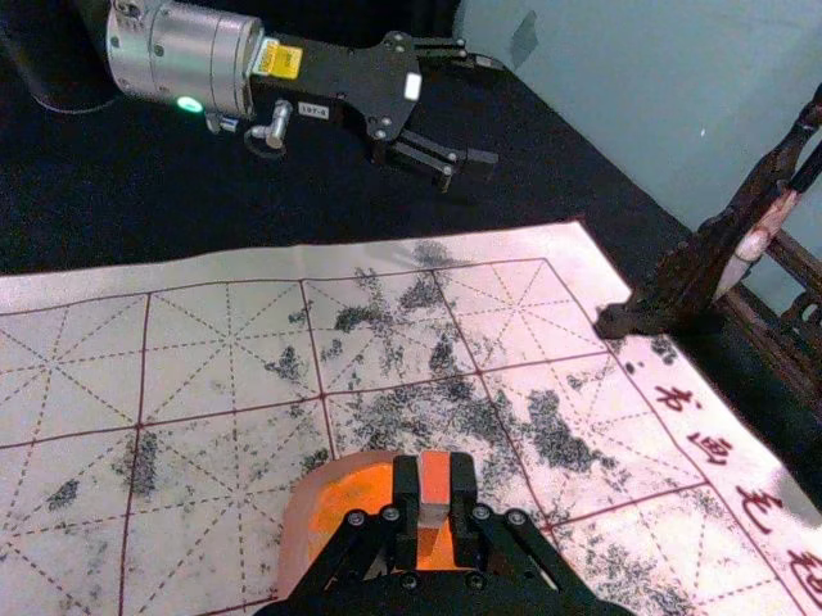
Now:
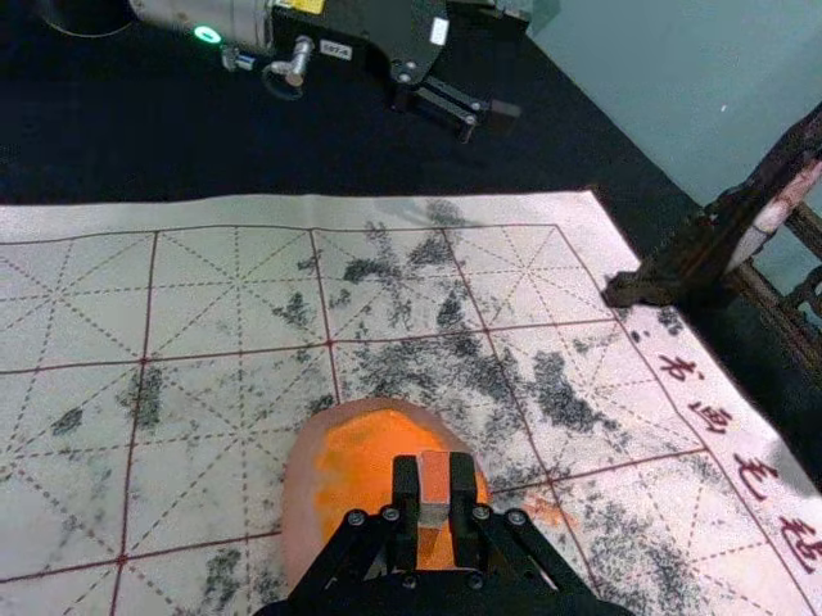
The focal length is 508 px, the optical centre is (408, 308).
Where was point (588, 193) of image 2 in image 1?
[575, 224]
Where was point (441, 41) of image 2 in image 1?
[415, 96]
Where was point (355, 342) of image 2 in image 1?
[348, 393]
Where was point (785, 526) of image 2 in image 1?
[794, 560]
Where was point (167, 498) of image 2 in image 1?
[164, 568]
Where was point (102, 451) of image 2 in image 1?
[98, 523]
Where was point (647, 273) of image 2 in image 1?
[637, 304]
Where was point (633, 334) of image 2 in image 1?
[628, 366]
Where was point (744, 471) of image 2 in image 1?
[748, 504]
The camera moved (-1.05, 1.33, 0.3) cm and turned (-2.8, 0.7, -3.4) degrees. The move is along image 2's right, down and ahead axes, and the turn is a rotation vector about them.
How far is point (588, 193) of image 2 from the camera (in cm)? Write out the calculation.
Match in image 1: (575, 224)
Lens distortion: small
With the camera's turn undone = (575, 224) rotated by (2.8, -0.7, 3.4) degrees = (575, 209)
Shift in y = 209 − 193 = 16 px
Pixels from centre = 209 − 308 = -99 px
Depth = (focal length × move down − pixels from centre × move ahead) ÷ shift = (508 × 1.33 − (-99) × 0.3) ÷ 16 = (675.64 − (-29.7)) ÷ 16 = 705.34 ÷ 16 = 44.1 cm
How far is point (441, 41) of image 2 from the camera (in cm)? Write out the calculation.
Match in image 1: (415, 96)
Lens distortion: small
With the camera's turn undone = (415, 96) rotated by (2.8, -0.7, 3.4) degrees = (422, 67)
Shift in y = 67 − 41 = 26 px
Pixels from centre = 67 − 308 = -241 px
Depth = (focal length × move down − pixels from centre × move ahead) ÷ shift = (508 × 1.33 − (-241) × 0.3) ÷ 26 = (675.64 − (-72.3)) ÷ 26 = 747.94 ÷ 26 = 28.8 cm
